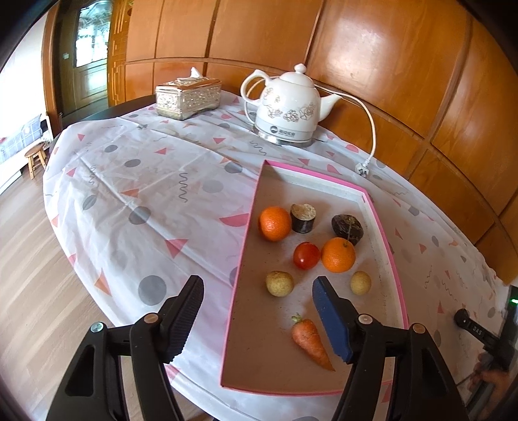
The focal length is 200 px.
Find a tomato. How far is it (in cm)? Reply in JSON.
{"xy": [306, 255], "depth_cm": 19.8}
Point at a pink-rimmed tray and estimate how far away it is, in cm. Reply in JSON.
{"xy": [372, 259], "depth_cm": 24.2}
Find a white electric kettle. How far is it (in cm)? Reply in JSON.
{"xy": [288, 105], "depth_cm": 35.8}
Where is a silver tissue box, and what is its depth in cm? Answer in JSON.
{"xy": [187, 95], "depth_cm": 40.5}
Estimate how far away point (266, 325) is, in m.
0.163
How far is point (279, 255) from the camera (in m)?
0.218
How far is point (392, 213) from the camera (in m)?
0.337
